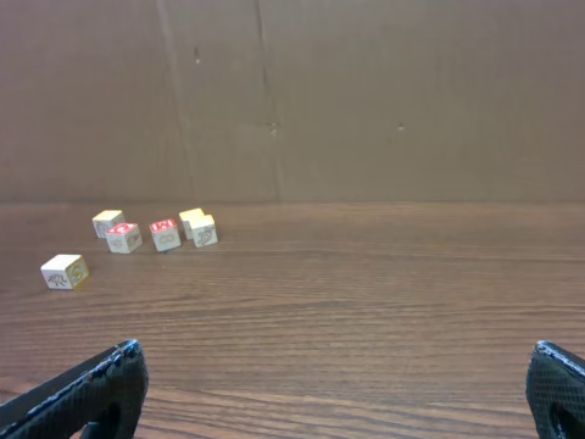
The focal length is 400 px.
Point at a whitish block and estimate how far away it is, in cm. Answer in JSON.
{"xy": [65, 270], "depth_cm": 44.0}
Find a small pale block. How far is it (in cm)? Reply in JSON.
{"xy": [124, 237], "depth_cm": 51.3}
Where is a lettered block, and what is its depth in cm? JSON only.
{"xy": [162, 227], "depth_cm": 51.9}
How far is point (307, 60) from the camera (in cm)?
55.3
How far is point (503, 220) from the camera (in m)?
0.550
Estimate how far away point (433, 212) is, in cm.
58.3
